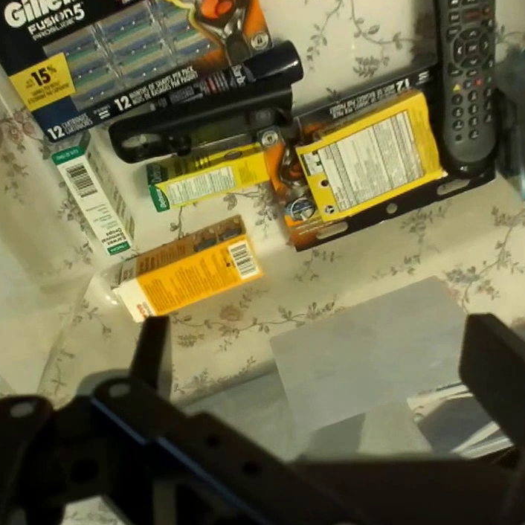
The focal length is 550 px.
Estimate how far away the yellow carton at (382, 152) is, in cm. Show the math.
Physical size ≈ 11.1 cm
Edge pixels: (308, 185), (431, 132)
Size in pixels = √((431 - 308)² + (185 - 132)²) = 134 px
Distance = focal length · physical size / size in pixels = 550 · 11.1 / 134 = 45.6 cm
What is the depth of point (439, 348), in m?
0.411
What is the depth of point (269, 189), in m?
0.528
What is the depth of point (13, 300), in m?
0.388
